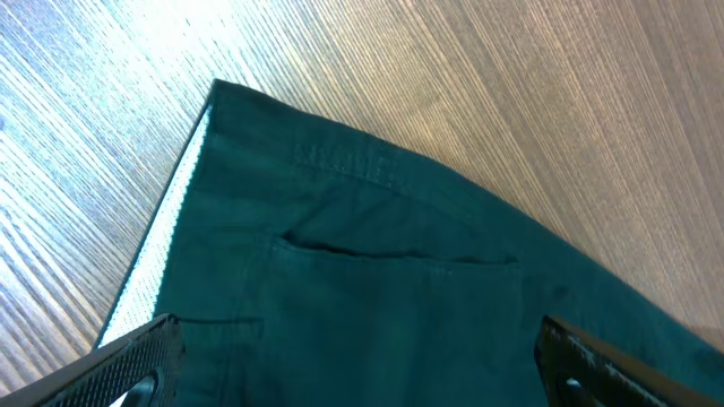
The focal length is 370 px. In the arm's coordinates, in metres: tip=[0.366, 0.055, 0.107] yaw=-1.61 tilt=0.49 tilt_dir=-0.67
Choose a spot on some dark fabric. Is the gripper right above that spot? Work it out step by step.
Dark fabric: at (370, 280)
Where the gripper would land: (295, 248)
Error right in the picture ~ 0.047 m
Error up in the picture ~ -0.023 m
Picture right, in the arm's axes = (cos(yaw), sin(yaw)) = (cos(-1.61), sin(-1.61)) = (-0.039, -0.999)
Picture up, in the arm's axes = (-sin(yaw), cos(yaw)) = (0.999, -0.039)
Move = error right * picture right + error up * picture up = 0.047 * (-0.039, -0.999) + (-0.023) * (0.999, -0.039) = (-0.025, -0.046) m
Goal = tip + move = (0.366, 0.055) + (-0.025, -0.046) = (0.341, 0.009) m
Distance to move = sqrt((-0.025)**2 + (-0.046)**2) = 0.052 m
Lined up (within 0.02 m)? 0.052 >= 0.02, so no
